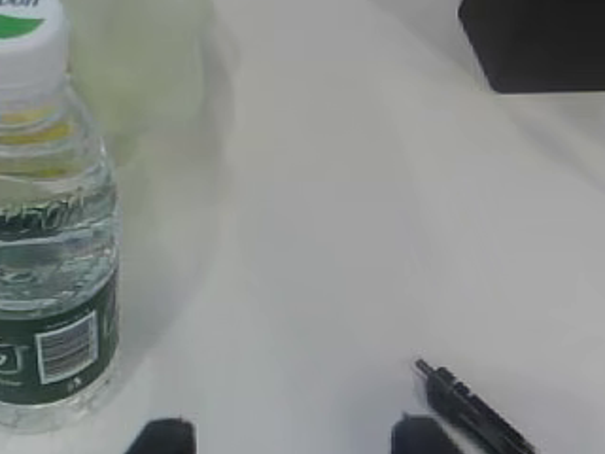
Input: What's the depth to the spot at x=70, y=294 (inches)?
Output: 11.3 in
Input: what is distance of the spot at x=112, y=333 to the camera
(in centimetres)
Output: 33.1 cm
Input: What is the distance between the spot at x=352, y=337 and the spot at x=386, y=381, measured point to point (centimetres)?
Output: 2.4 cm
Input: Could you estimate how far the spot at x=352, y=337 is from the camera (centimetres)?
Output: 39.7 cm
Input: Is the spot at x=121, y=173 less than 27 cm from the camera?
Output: No
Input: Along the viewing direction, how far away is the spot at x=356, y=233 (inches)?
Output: 17.2 in
